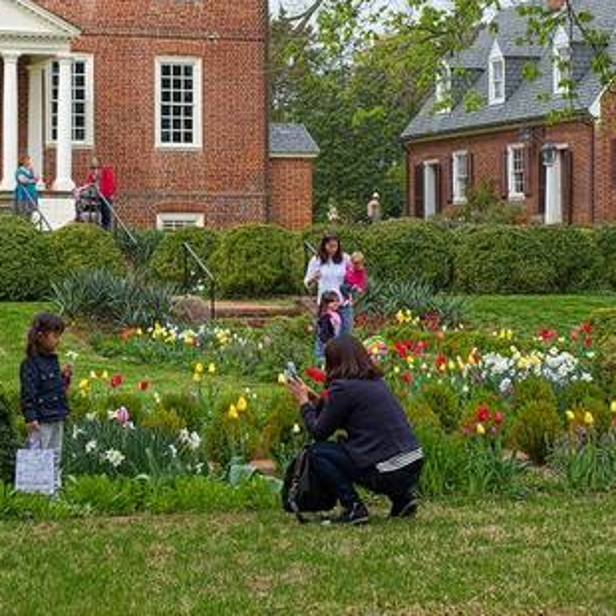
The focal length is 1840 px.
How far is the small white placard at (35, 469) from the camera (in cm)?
1062.5
